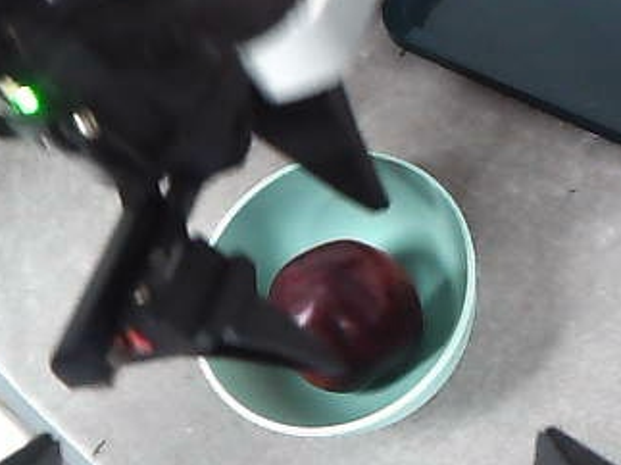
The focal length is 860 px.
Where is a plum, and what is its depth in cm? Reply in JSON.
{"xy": [345, 291], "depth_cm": 33.3}
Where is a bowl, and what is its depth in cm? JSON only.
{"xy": [289, 214], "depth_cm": 38.5}
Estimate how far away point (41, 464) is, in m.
0.113
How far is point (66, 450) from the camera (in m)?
0.429
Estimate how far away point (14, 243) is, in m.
0.491
